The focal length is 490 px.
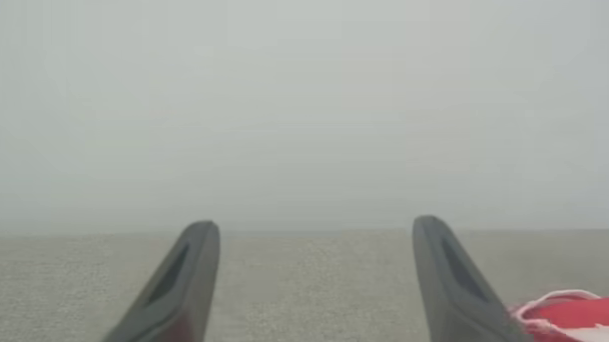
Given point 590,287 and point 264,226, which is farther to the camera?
point 264,226

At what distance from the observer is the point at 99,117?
55.7 cm

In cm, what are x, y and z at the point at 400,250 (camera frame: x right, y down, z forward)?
(8.7, 7.3, 43.7)

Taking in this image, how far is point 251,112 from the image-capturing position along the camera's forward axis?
58.1cm

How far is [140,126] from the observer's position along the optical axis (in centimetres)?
56.7

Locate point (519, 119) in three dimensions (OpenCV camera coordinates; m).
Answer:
(0.289, -0.070, 0.642)

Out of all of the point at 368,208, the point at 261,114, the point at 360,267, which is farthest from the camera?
the point at 368,208

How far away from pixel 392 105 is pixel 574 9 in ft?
0.852

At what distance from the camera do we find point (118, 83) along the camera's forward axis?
0.546m

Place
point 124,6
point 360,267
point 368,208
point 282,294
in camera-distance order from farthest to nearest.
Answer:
point 368,208, point 124,6, point 360,267, point 282,294

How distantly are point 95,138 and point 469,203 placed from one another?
0.492 meters

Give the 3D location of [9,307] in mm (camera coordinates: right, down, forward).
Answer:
(-196, 91, 329)

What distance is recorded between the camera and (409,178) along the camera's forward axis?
2.136 feet

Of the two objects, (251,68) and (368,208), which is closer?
(251,68)

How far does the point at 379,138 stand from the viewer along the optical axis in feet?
2.032

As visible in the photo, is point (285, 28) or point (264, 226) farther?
point (264, 226)

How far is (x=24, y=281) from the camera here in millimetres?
358

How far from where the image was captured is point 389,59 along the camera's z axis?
1.909 feet

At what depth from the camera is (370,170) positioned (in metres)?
0.636

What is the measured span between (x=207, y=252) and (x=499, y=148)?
2.066 feet

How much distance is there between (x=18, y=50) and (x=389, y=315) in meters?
0.456

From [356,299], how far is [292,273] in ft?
0.186

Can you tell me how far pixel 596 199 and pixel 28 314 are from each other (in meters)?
0.746
